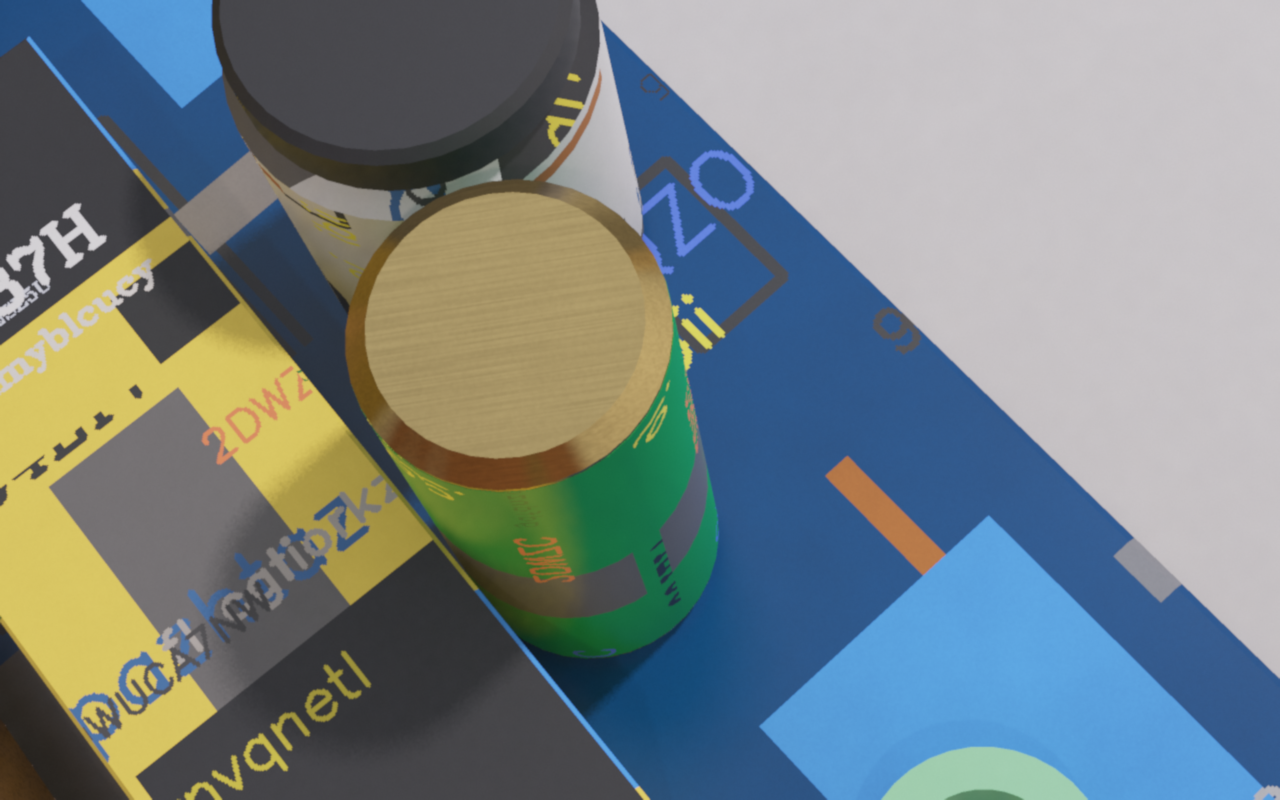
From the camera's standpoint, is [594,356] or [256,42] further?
[256,42]

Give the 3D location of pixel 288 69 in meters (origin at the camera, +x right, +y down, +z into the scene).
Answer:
(-0.061, -0.058, 0.413)

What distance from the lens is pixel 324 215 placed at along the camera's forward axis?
0.431 m

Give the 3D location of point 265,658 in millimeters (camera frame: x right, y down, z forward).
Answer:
(-67, 46, 422)

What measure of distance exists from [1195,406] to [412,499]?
92.2cm

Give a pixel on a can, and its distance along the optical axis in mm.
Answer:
[540,411], 370 mm

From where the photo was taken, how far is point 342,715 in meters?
0.417

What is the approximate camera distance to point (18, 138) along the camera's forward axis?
0.459 metres

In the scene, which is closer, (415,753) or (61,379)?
(415,753)

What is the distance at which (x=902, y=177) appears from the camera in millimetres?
1414

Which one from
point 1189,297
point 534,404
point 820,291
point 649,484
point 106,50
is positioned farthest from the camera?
point 1189,297

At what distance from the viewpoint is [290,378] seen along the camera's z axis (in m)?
0.438

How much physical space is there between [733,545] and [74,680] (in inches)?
5.66

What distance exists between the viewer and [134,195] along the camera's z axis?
45.3cm

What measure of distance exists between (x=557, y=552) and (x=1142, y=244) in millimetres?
1034

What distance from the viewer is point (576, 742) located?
1.351 ft

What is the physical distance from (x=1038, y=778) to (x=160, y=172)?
0.782 ft

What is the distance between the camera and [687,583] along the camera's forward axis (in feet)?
1.549
